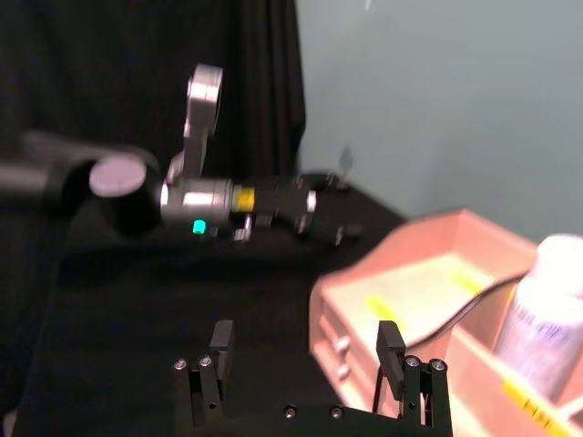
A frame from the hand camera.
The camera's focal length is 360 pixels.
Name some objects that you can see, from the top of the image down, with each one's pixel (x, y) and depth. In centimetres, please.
1. black curtain: [115, 71], 83.5 cm
2. pink desktop organizer: [424, 269], 38.7 cm
3. white bottle: [541, 337], 22.7 cm

